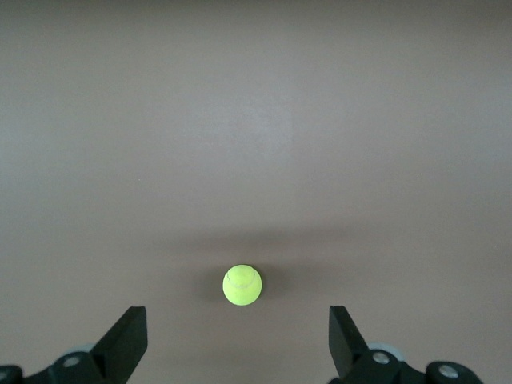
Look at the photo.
The range from the camera to the yellow-green tennis ball at (242, 279) is 497 millimeters.
